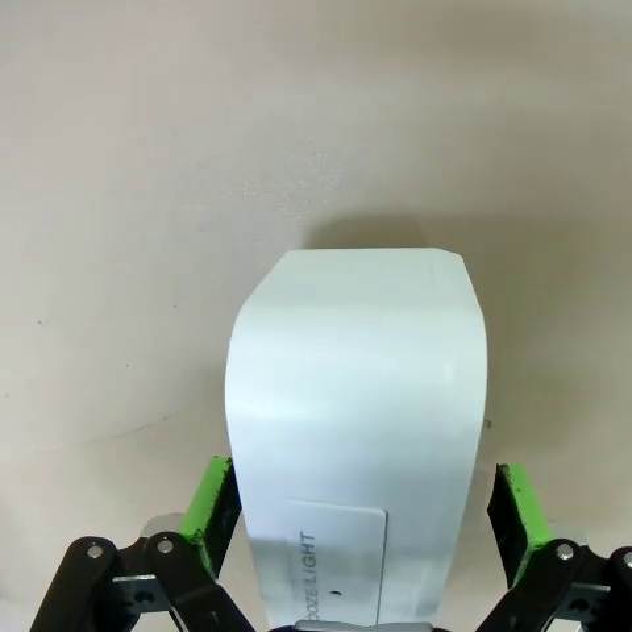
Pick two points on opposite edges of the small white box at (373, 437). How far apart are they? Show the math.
Physical size ≈ 5.1 cm
Endpoints: (228, 437), (479, 437)
Size in the image = 479 - 228 = 251 px
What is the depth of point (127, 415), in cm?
17.9
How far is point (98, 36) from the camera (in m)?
0.118
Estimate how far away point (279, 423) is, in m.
0.091
